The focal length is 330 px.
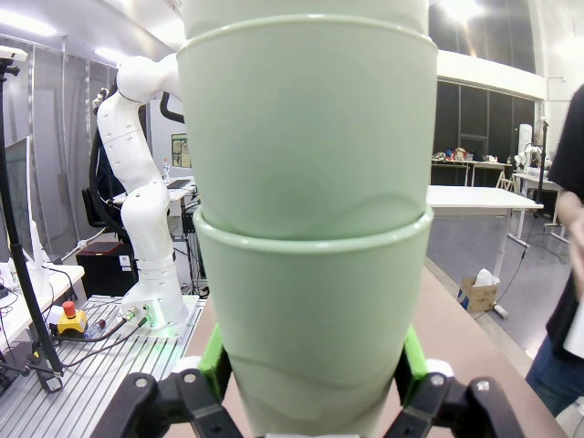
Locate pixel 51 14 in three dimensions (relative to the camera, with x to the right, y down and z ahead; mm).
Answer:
(-2258, -2028, 1950)

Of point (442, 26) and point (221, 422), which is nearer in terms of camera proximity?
point (221, 422)

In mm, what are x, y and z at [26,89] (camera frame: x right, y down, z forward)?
(-2657, -1408, 2264)

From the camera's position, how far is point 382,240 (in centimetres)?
6.8

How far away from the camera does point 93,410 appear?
53.7cm

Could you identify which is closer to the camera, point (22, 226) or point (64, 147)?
point (22, 226)

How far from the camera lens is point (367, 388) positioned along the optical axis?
0.088 meters

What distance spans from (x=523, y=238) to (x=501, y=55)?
3.746 meters

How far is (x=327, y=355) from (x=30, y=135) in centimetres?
370.1

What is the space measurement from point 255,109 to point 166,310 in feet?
2.933

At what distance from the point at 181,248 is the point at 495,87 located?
255.02 inches

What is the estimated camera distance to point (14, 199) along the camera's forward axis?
2.436 ft

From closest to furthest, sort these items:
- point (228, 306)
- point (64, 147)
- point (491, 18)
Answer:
point (228, 306) < point (64, 147) < point (491, 18)

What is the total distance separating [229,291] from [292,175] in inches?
1.36

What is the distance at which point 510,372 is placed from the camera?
0.459 m

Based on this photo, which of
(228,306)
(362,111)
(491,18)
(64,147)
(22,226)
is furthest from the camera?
(491,18)

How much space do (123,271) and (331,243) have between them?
88.86 inches

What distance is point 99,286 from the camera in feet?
6.651

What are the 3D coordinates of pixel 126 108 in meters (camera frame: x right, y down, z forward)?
(-0.440, -0.324, 0.746)

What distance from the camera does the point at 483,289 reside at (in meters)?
2.239

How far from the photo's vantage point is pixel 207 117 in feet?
0.211

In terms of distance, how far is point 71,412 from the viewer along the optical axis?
512 mm
